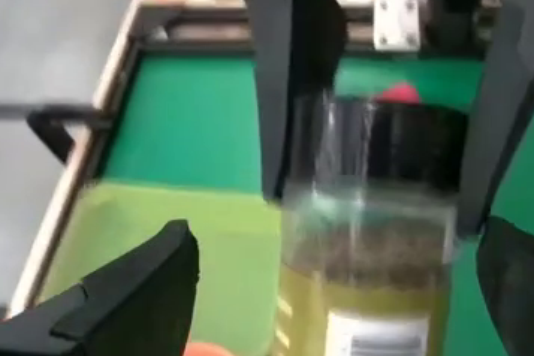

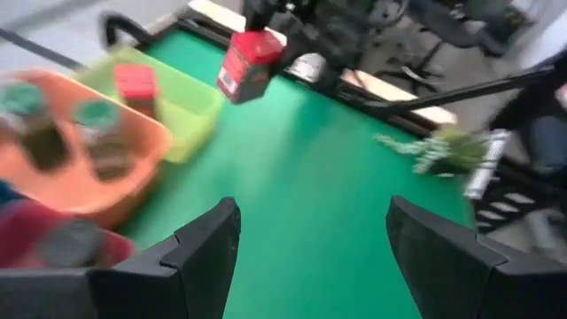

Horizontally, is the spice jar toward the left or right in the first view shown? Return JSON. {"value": "right"}
